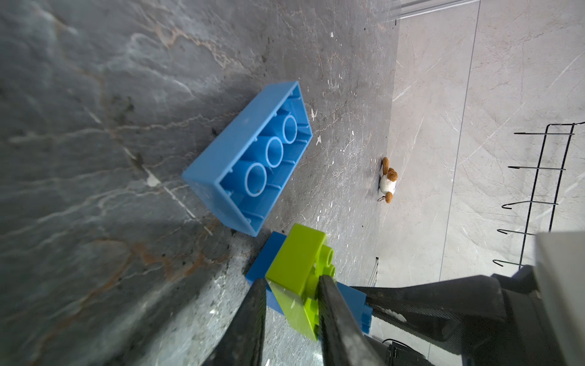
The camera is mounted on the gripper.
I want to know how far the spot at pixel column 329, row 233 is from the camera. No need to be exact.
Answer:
about 0.24 metres
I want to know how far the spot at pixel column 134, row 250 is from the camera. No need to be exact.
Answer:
about 0.07 metres
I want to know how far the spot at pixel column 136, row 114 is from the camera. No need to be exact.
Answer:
about 0.06 metres
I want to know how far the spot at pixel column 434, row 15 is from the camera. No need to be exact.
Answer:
about 0.57 metres
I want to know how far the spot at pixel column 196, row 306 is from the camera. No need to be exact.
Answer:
about 0.09 metres
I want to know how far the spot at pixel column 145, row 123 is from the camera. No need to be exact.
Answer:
about 0.07 metres
